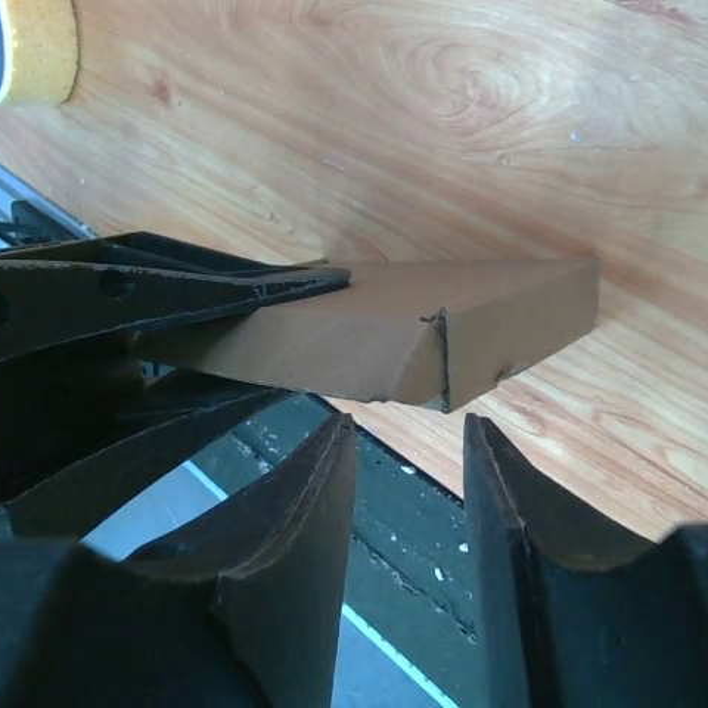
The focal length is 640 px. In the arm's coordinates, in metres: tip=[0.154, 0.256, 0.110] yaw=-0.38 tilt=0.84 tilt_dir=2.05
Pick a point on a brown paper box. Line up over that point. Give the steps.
Brown paper box: pixel (434, 328)
Going straight down, the gripper lands at: (576, 322)
Offset right in the image ≈ 0.003 m
Offset up in the image ≈ 0.022 m
Image right, in the arm's axes = (cos(yaw), sin(yaw)) = (cos(-0.38), sin(-0.38)) = (0.929, -0.371)
Image up, in the arm's axes = (-sin(yaw), cos(yaw)) = (0.371, 0.929)
Move = offset right * image right + offset up * image up = 0.003 * (0.929, -0.371) + 0.022 * (0.371, 0.929) = (0.011, 0.019) m
New position = tip + move = (0.154, 0.256) + (0.011, 0.019) = (0.165, 0.275) m
Distance to move = sqrt(0.011^2 + 0.019^2) = 0.022 m
Lined up already (within 0.02 m)? 0.022 >= 0.02, so no
